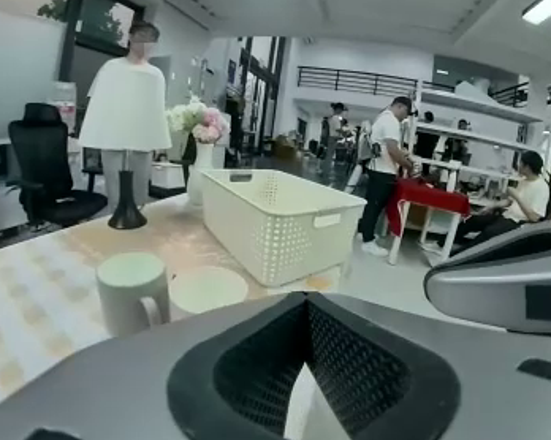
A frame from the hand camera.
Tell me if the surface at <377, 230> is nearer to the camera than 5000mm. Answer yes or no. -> Yes
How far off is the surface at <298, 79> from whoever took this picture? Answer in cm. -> 455.4cm
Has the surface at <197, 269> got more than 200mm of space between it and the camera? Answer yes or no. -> Yes
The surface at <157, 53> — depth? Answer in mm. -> 2437mm
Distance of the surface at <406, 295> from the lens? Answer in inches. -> 67.4in
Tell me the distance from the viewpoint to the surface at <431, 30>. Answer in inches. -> 88.7in
